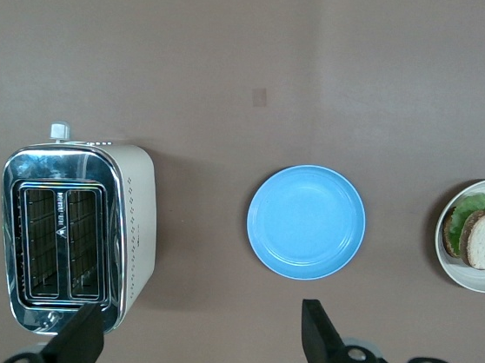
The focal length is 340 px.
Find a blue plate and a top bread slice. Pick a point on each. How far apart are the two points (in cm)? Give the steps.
Blue plate: pixel (305, 220), depth ≈ 58.2 cm
Top bread slice: pixel (481, 235), depth ≈ 51.8 cm
Gap across the image ≈ 25.9 cm
Depth gap = 58.2 − 51.8 = 6.4 cm
Distance = √(gap across the image² + depth gap²) = √(25.9² + 6.4²) = 26.7 cm
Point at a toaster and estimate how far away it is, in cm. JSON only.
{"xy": [79, 199], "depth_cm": 43.3}
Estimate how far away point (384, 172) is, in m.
0.576
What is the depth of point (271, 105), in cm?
56.8
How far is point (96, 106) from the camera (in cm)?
57.5
